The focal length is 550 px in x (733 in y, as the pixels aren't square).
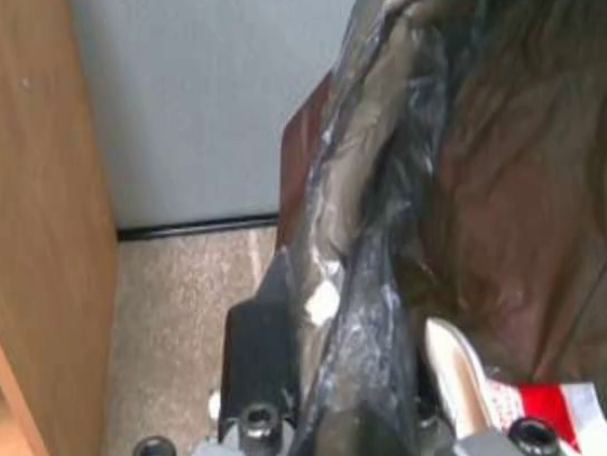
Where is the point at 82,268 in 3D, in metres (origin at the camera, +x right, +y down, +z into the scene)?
(-0.230, 0.032, 0.552)

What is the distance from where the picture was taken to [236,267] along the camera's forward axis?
691 millimetres

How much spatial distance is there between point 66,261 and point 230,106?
232 mm

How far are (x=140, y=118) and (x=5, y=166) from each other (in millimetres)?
258

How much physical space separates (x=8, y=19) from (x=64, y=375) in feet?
0.756

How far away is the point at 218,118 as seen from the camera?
2.116 ft

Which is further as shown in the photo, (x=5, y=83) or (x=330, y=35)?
(x=330, y=35)

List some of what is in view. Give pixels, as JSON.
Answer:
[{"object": "liner", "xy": [575, 119]}]

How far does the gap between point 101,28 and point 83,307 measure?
0.714 feet

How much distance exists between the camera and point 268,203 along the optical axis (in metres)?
0.748

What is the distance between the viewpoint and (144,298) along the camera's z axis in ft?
2.205

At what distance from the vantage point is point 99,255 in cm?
62.4

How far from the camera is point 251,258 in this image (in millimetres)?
704

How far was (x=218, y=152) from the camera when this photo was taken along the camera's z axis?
67.5cm

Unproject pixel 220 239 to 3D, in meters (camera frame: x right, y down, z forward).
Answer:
(-0.112, 0.012, 0.725)

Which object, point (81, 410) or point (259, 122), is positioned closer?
point (81, 410)

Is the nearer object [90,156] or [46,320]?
[46,320]

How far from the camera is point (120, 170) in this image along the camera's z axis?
0.679m
